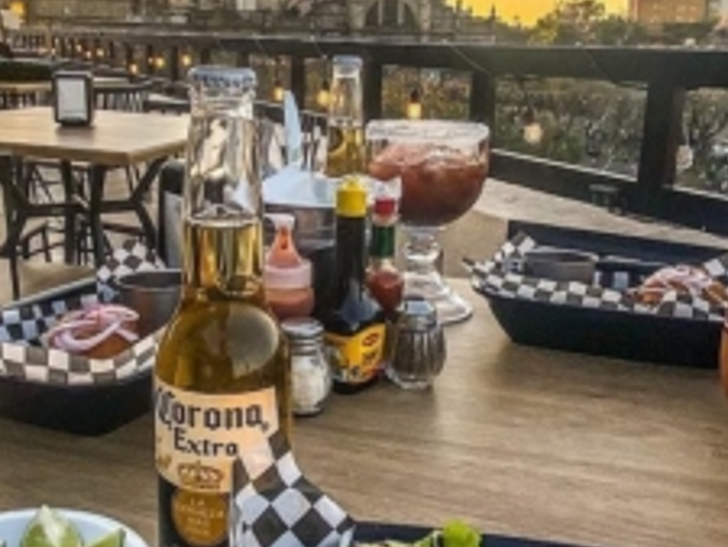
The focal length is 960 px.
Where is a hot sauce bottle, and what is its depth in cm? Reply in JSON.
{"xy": [351, 299], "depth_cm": 67.0}
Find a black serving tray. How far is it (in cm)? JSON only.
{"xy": [603, 318], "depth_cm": 74.3}
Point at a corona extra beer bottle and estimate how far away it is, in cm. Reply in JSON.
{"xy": [218, 341], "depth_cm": 45.7}
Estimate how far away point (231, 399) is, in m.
0.445
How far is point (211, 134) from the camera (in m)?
0.496
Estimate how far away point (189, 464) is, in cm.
45.0
